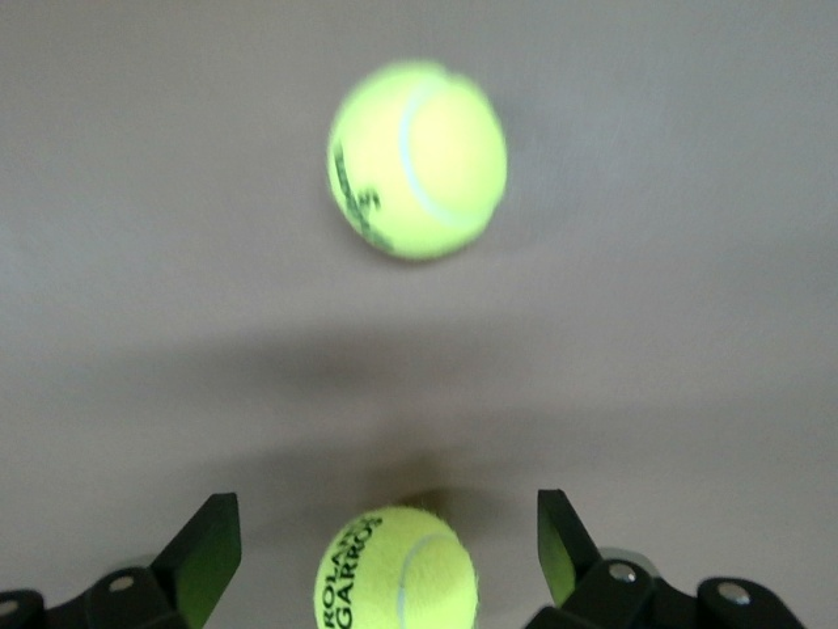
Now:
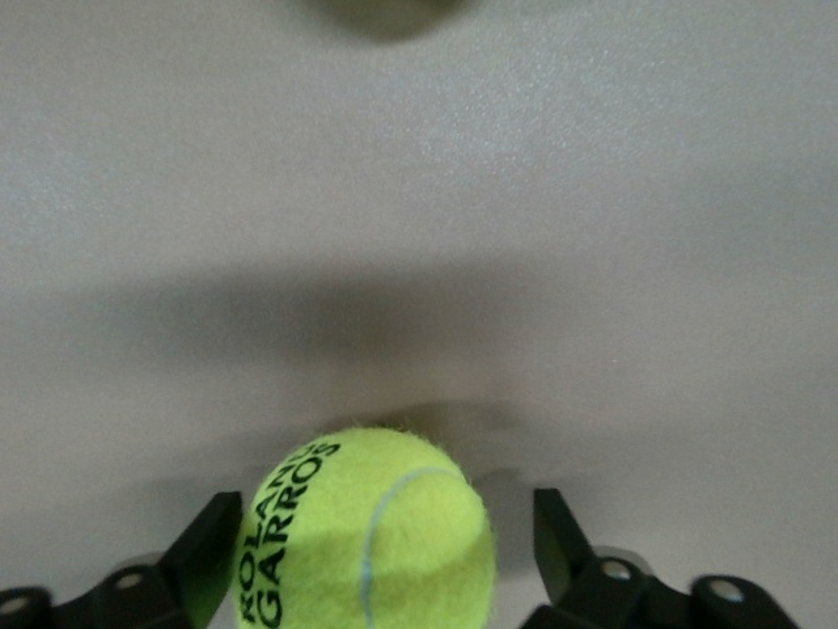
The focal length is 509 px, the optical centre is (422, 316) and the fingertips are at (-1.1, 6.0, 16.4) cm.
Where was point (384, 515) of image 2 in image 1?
[410, 562]
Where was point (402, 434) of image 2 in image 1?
[420, 512]
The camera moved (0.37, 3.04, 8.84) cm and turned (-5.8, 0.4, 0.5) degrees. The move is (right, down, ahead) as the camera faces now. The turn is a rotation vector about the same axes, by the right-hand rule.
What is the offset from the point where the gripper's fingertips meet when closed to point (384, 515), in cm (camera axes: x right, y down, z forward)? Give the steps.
In image 1: (410, 562)
Lens distortion: small
Corrected for the turn = (410, 562) rotated by (5.8, -0.4, -0.5) degrees = (409, 501)
Shift in x = 409 − 384 = 25 px
Pixels from centre = 409 − 422 = -13 px
Depth = (focal length × move right − pixels from centre × move ahead) ÷ shift = (509 × 0.37 − (-13) × 8.84) ÷ 25 = (188.33 − (-114.92)) ÷ 25 = 303.25 ÷ 25 = 12.1 cm
Right of the camera = (x − centre x) × depth ÷ focal length = (384 − 422) × 12.1 ÷ 509 = -0.9 cm
Down from the camera = (y − centre y) × depth ÷ focal length = (515 − 316) × 12.1 ÷ 509 = 4.7 cm
Offset = (right, down, depth) − fingertips = (-0.9, 4.7, 12.1) − (-1.1, 6.0, 16.4) = (0.2, -1.3, -4.3) cm
Would the fingertips close on that exact spot? maybe
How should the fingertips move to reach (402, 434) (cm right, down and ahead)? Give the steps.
In image 1: (420, 512)
Lens distortion: small
Corrected for the turn = (420, 512) rotated by (5.8, -0.4, -0.5) degrees = (418, 455)
Shift in y = 455 − 434 = 21 px
Pixels from centre = 455 − 316 = 139 px
Depth = (focal length × move down − pixels from centre × move ahead) ÷ shift = (509 × 3.04 − 139 × 8.84) ÷ 21 = (1547.36 − 1228.76) ÷ 21 = 318.6 ÷ 21 = 15.2 cm
Right of the camera = (x − centre x) × depth ÷ focal length = (402 − 422) × 15.2 ÷ 509 = -0.6 cm
Down from the camera = (y − centre y) × depth ÷ focal length = (434 − 316) × 15.2 ÷ 509 = 3.5 cm
Offset = (right, down, depth) − fingertips = (-0.6, 3.5, 15.2) − (-1.1, 6.0, 16.4) = (0.5, -2.5, -1.2) cm
Would the fingertips close on that exact spot? no
